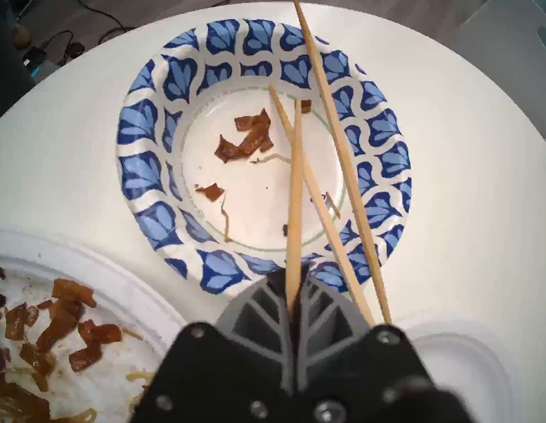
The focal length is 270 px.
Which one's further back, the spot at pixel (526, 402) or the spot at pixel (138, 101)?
spot at pixel (526, 402)

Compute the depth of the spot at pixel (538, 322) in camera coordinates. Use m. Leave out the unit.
0.249

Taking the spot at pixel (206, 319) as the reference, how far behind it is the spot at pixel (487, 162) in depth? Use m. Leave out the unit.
0.115

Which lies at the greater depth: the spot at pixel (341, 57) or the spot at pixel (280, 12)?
spot at pixel (280, 12)

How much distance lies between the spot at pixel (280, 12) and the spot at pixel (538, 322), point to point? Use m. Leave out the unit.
0.441

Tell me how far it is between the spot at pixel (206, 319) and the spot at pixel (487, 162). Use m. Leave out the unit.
0.332

